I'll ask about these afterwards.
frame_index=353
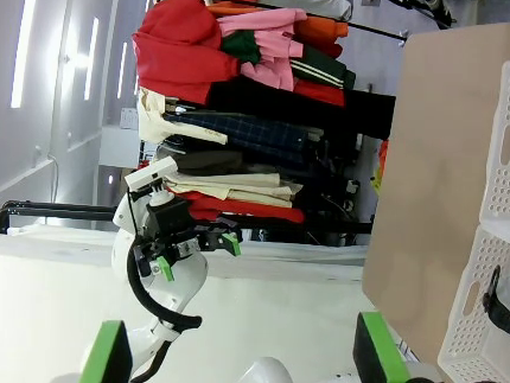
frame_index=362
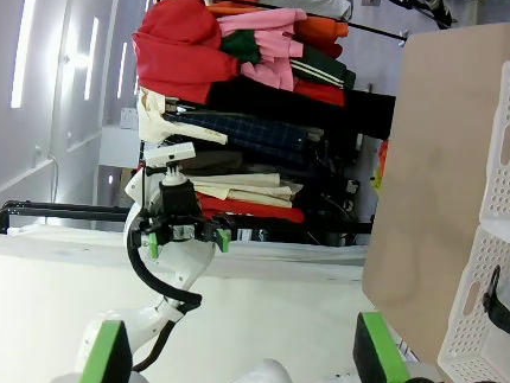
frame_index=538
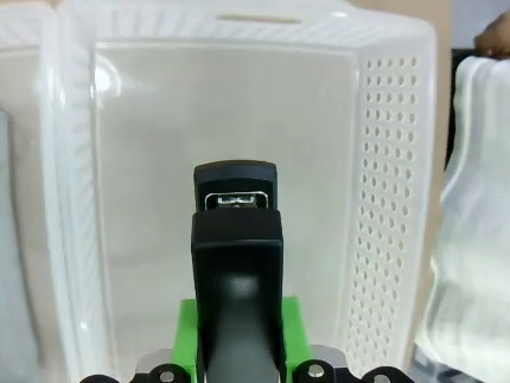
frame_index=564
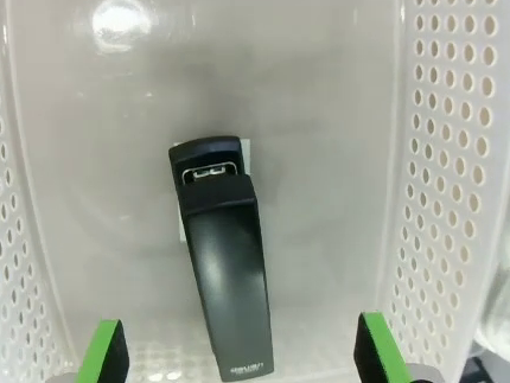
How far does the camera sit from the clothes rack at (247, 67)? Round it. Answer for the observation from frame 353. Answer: Estimated at 5 feet.
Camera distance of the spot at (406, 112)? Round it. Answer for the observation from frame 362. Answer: 3 feet or so.
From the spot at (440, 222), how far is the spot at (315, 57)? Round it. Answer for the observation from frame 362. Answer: Somewhere around 4 feet.
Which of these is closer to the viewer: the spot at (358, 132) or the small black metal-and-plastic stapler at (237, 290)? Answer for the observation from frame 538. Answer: The small black metal-and-plastic stapler at (237, 290) is closer to the camera.
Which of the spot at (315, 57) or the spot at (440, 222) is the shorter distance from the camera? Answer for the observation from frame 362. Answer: I'd say the spot at (440, 222).
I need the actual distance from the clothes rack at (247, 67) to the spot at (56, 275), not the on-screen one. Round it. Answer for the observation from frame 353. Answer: I'd say 4 feet.
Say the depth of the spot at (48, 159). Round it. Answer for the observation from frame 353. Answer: 11 feet, roughly.
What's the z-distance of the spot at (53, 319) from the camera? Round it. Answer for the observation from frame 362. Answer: I'd estimate 6 feet.
